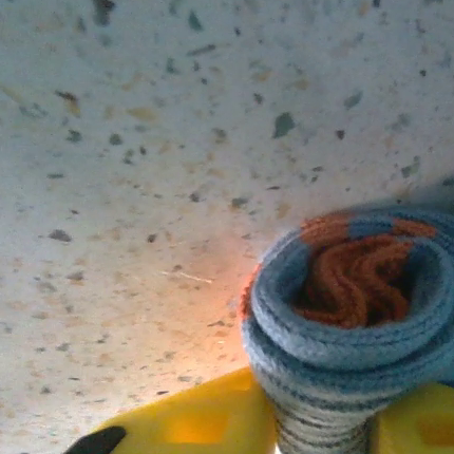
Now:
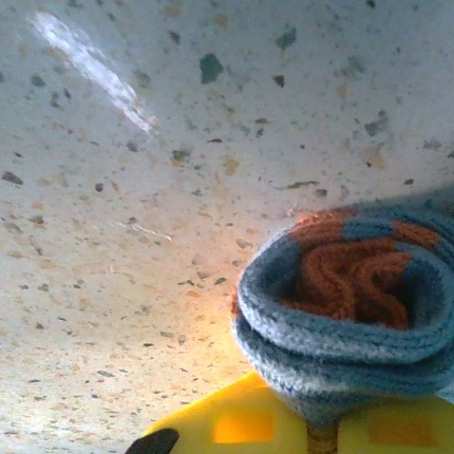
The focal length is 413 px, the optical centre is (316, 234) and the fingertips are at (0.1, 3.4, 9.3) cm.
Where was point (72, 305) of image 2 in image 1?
[90, 362]
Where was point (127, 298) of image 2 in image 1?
[151, 346]
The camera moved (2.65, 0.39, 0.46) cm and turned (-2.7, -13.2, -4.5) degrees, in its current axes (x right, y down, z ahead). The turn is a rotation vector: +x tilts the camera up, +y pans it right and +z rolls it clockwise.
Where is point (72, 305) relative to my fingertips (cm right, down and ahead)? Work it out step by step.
Match in image 1: (90, 362)
Lens distortion: small
Corrected for the turn = (90, 362) rotated by (2.7, 13.2, 4.5) degrees = (196, 318)
Parallax in x = 196 - 72 = 124 px
Pixels from centre = 196 - 316 = -120 px
Depth = (focal length * move right - pixels from centre * move ahead) / parallax = (413 * 2.65 - (-120) * 0.46) / 124 = (1094.45 - (-55.2)) / 124 = 1149.65 / 124 = 9.3 cm
Right of the camera = (x - centre x) * depth / focal length = (72 - 316) * 9.3 / 413 = -5.5 cm
Down from the camera = (y - centre y) * depth / focal length = (305 - 234) * 9.3 / 413 = 1.6 cm
From the fingertips = (right, down, depth) - fingertips = (-5.5, 1.6, 9.3) - (0.1, 3.4, 9.3) = (-5.6, -1.8, 0.0) cm
If I closed now, would that point be between the fingertips? no
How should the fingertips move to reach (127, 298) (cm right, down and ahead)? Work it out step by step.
Match in image 1: (151, 346)
Lens distortion: small
Corrected for the turn = (151, 346) rotated by (2.7, 13.2, 4.5) degrees = (248, 310)
Parallax in x = 248 - 127 = 121 px
Pixels from centre = 248 - 316 = -68 px
Depth = (focal length * move right - pixels from centre * move ahead) / parallax = (413 * 2.65 - (-68) * 0.46) / 121 = (1094.45 - (-31.28)) / 121 = 1125.73 / 121 = 9.3 cm
Right of the camera = (x - centre x) * depth / focal length = (127 - 316) * 9.3 / 413 = -4.3 cm
Down from the camera = (y - centre y) * depth / focal length = (298 - 234) * 9.3 / 413 = 1.4 cm
From the fingertips = (right, down, depth) - fingertips = (-4.3, 1.4, 9.3) - (0.1, 3.4, 9.3) = (-4.4, -2.0, 0.0) cm
If I closed now, would that point be between the fingertips? no
